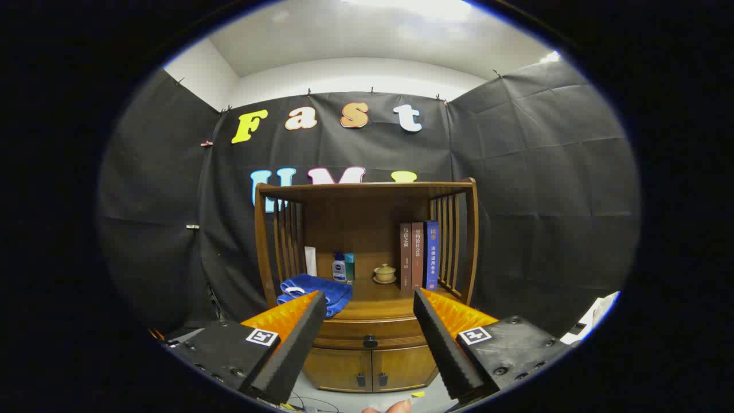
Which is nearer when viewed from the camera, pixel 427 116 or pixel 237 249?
pixel 237 249

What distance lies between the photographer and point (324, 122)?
43.57 inches

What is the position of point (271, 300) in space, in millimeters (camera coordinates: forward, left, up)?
(402, 267, -267)

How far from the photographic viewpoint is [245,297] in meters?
1.006

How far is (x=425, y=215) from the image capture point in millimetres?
768

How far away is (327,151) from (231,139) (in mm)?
808

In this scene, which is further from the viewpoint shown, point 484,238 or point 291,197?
point 484,238

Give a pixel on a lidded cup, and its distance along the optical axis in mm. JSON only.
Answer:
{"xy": [385, 273], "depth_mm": 644}

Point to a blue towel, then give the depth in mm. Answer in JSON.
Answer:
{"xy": [312, 285], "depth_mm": 505}

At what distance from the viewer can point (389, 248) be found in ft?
2.488

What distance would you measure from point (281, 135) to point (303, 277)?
107.1cm

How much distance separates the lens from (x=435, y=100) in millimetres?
1227

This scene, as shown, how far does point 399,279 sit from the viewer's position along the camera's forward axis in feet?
2.293

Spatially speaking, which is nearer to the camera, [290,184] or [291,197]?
[291,197]

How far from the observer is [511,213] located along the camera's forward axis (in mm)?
794

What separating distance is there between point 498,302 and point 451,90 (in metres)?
1.968

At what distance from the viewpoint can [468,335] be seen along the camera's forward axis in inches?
2.41

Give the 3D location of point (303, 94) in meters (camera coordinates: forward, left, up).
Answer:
(1.119, 0.536, 1.083)

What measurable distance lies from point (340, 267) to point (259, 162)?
3.105 ft
